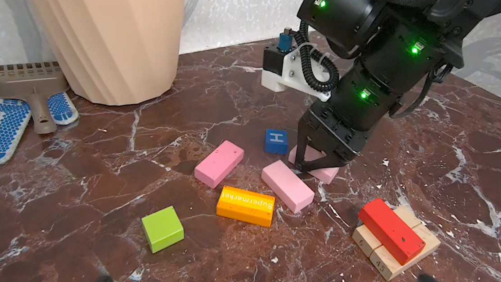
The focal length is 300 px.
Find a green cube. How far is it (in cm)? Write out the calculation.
Position in the image: (163, 227)
Endpoints: (156, 212), (169, 245)
Size in pixels = √((169 − 156)² + (245 − 212)²) = 35 px
Physical size ≈ 3.3 cm
Depth = focal length × physical size / size in pixels = 300 × 3.3 / 35 = 28.3 cm
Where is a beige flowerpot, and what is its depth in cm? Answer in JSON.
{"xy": [109, 12], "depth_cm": 34.6}
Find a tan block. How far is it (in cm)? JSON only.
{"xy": [366, 240], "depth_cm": 30.4}
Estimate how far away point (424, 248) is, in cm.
30.7
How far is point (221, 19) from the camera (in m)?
0.657
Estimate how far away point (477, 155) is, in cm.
46.6
